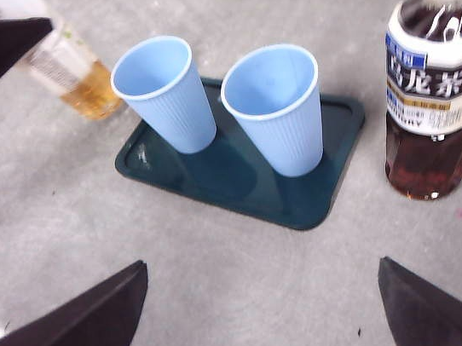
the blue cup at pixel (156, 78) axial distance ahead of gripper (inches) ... 13
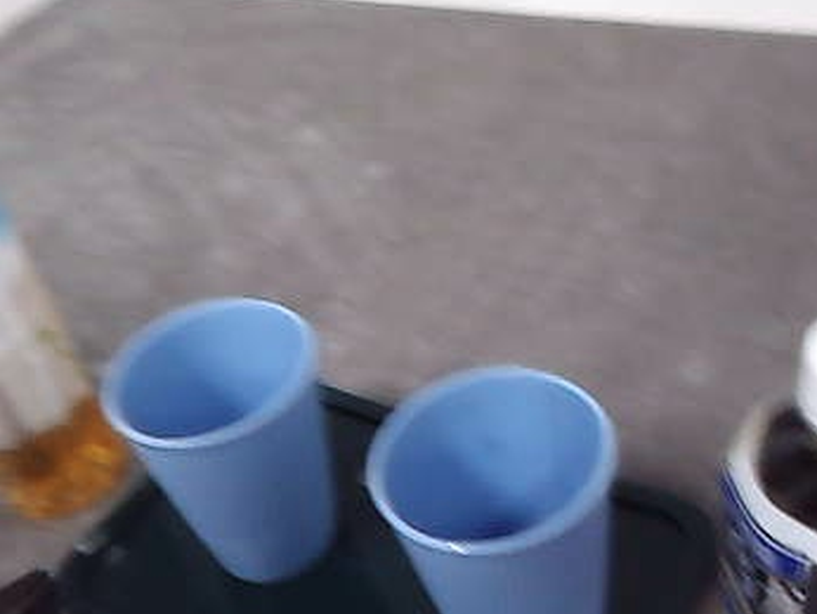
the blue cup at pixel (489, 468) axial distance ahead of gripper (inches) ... 10
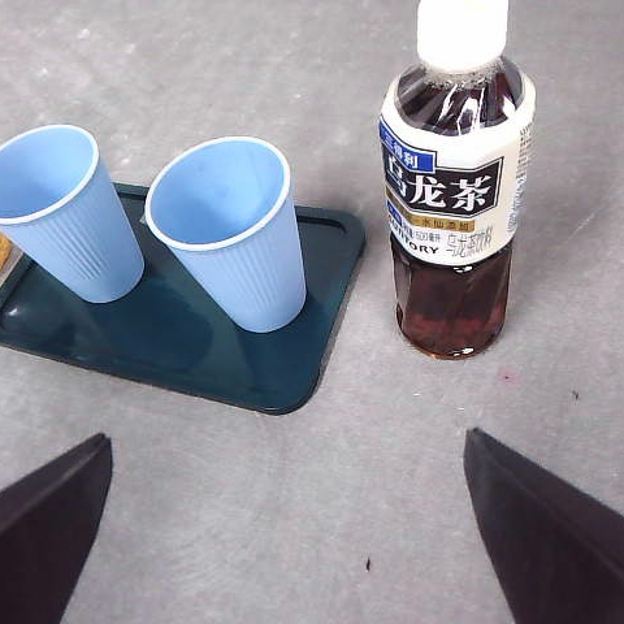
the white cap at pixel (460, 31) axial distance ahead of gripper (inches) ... 5
